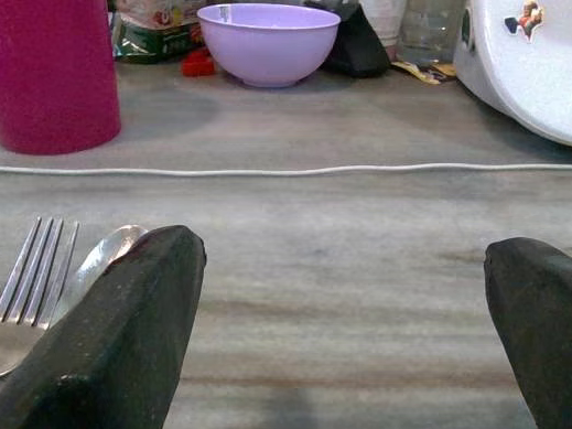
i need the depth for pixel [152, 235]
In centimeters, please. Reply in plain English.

The distance between the lens and pixel [152, 235] is 8.9 centimeters.

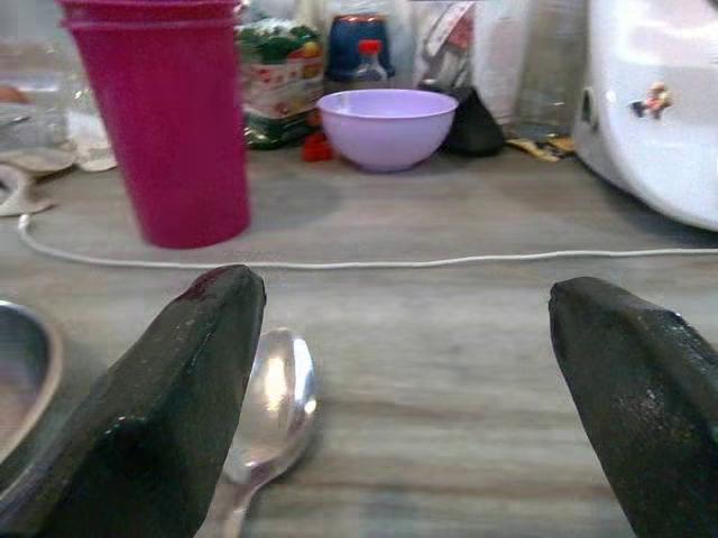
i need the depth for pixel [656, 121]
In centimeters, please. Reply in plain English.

The distance between the lens and pixel [656, 121] is 33.7 centimeters.

